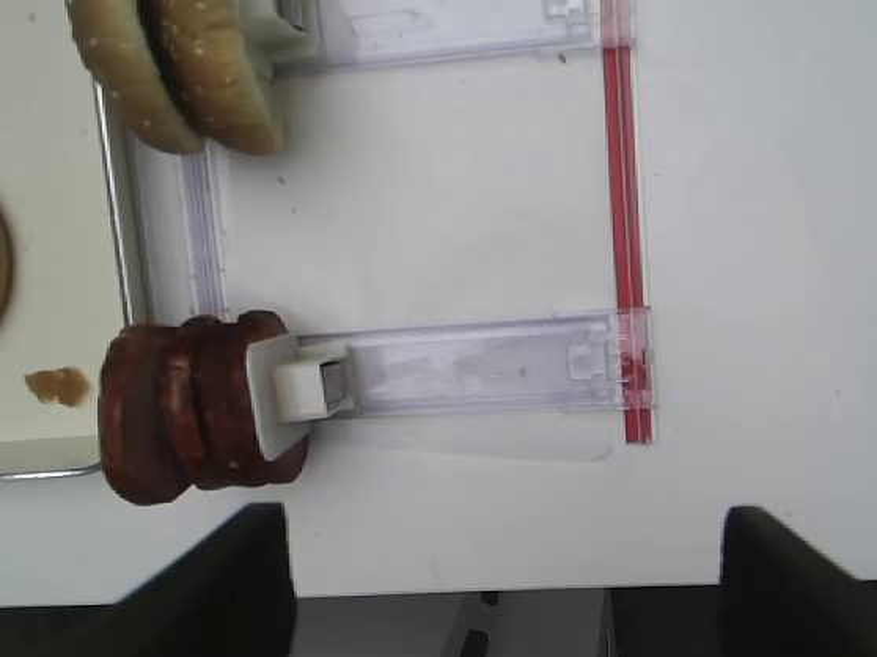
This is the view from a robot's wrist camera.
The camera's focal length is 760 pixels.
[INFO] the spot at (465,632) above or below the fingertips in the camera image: below
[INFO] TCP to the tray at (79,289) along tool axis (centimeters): 19.5
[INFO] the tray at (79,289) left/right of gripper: left
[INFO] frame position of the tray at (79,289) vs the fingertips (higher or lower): higher
